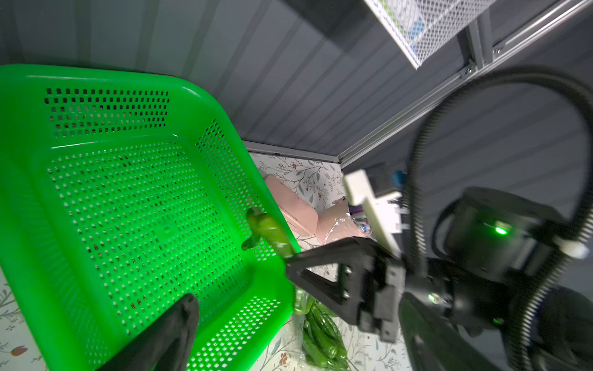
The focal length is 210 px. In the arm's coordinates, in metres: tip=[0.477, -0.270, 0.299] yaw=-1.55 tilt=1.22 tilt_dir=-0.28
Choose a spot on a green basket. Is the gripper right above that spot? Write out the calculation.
Green basket: at (132, 183)
Going straight down, the gripper lands at: (161, 333)
Gap right in the picture ≈ -0.100 m
Gap up in the picture ≈ 0.172 m
Picture right, in the arm's axes = (cos(yaw), sin(yaw)) = (cos(-1.55), sin(-1.55)) = (0.021, -1.000)
Picture up, in the arm's axes = (-sin(yaw), cos(yaw)) = (1.000, 0.021)
Move = gap right × picture right + gap up × picture up = -0.100 × (0.021, -1.000) + 0.172 × (1.000, 0.021) = (0.170, 0.104) m
Target = tip + move = (0.477, -0.270) + (0.170, 0.104) = (0.647, -0.166) m
Distance to move = √(0.170² + 0.104²) = 0.199 m
Lined up (within 0.02 m)? 0.199 ≥ 0.02, so no
